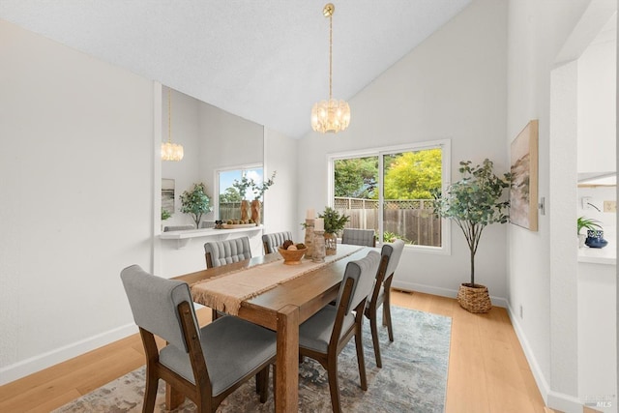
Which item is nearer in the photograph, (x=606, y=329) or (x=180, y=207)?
(x=606, y=329)

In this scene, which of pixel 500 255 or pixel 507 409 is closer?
pixel 507 409

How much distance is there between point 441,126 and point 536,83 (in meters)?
1.55

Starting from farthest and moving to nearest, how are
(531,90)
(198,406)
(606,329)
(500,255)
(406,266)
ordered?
(406,266), (500,255), (531,90), (606,329), (198,406)

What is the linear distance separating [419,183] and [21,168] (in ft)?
13.4

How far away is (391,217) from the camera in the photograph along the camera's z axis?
3988mm

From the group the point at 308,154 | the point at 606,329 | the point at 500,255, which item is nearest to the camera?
the point at 606,329

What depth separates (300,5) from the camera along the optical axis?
257 cm

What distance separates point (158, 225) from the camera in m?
2.68

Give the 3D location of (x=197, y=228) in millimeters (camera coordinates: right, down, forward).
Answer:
(-1337, 266, 3152)

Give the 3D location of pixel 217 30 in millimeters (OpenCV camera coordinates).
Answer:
(-857, -1634, 2445)

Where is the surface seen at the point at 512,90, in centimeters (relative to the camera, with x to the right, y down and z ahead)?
(217, -124, 282)

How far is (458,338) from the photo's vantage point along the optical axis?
245 cm

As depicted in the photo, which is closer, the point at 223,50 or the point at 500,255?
the point at 223,50

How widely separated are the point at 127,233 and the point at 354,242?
2.36 metres

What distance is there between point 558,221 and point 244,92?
3.24 m

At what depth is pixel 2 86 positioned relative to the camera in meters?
1.81

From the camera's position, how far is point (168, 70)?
2.60 metres

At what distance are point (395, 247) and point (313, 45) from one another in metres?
2.52

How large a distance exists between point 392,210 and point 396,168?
62cm

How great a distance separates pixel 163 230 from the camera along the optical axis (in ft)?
9.09

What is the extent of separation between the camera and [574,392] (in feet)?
5.13

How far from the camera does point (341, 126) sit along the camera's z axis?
8.64ft
